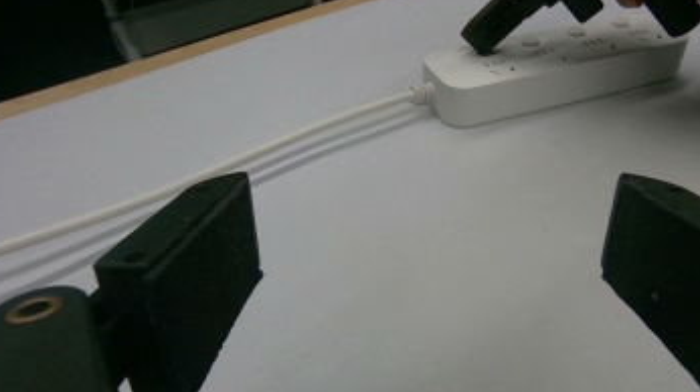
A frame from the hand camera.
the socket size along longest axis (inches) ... 7.7
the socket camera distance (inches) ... 12.2
